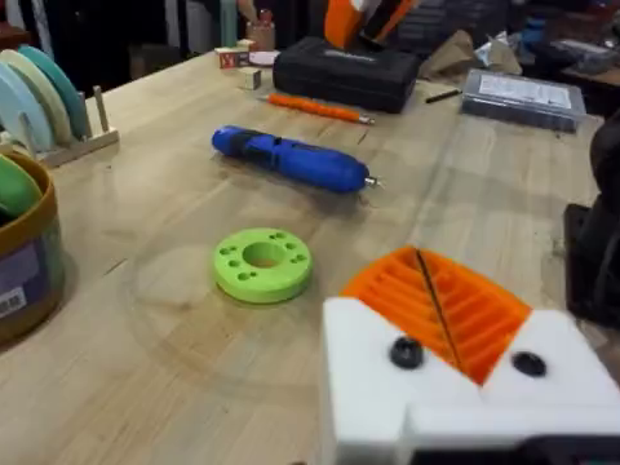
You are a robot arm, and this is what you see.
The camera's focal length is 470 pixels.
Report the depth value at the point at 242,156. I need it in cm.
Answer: 59.1 cm
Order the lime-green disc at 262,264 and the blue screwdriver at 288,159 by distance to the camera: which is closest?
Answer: The lime-green disc
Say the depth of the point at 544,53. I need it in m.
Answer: 1.407 m
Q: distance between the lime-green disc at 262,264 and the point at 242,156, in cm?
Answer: 20.6 cm
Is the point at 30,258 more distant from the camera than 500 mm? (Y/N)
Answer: N
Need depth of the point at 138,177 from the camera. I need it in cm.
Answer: 55.3 cm
